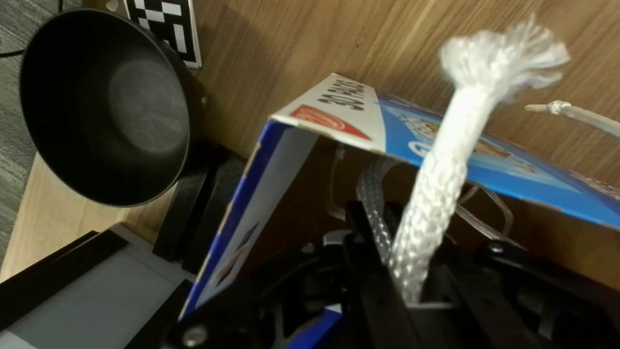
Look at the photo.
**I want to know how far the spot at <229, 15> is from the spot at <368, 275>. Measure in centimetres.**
Best guess: 31.0cm.

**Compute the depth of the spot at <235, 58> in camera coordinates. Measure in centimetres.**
About 34.6cm from the camera.

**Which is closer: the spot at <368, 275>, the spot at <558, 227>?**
Looks like the spot at <368, 275>.

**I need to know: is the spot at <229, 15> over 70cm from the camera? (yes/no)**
no

